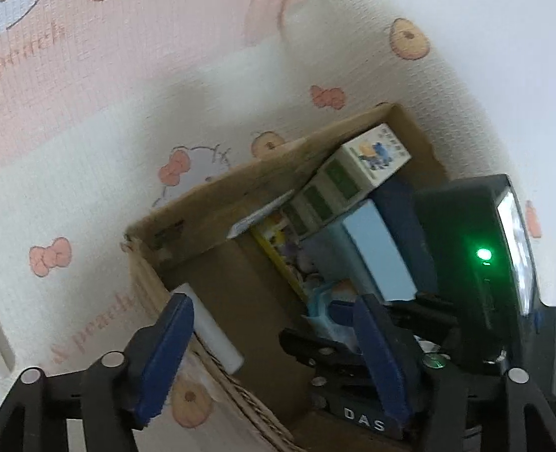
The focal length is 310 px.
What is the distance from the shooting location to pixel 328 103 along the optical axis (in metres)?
0.393

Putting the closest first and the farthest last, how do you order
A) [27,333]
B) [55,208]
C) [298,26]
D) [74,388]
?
[74,388] → [27,333] → [55,208] → [298,26]

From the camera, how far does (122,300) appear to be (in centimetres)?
28.9

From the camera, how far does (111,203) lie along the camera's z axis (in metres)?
0.312

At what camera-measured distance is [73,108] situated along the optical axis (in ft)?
1.014

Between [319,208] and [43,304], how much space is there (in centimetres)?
31.3

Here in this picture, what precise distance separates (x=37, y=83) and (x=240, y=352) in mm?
406

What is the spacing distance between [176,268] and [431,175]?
0.962 feet

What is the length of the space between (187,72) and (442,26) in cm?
36.5

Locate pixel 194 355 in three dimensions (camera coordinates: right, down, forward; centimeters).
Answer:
(-4.0, 6.3, 13.6)

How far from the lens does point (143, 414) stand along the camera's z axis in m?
0.065

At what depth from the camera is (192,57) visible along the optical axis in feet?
1.287

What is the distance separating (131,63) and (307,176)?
0.287m

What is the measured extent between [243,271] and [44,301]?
230 millimetres

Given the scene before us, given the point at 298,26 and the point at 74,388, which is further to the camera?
the point at 298,26

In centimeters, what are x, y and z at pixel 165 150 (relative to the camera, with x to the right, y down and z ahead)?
(-14.0, -9.3, 35.8)

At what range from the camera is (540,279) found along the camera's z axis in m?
0.271

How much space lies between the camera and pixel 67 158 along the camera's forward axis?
0.299 meters

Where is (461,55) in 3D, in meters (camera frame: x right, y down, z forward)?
(0.232, -0.215, 0.294)

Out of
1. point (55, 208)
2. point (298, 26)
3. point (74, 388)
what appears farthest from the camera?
point (298, 26)

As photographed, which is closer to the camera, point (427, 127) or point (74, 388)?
point (74, 388)

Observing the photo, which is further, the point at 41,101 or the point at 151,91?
the point at 151,91

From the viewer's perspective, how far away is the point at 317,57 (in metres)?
0.368
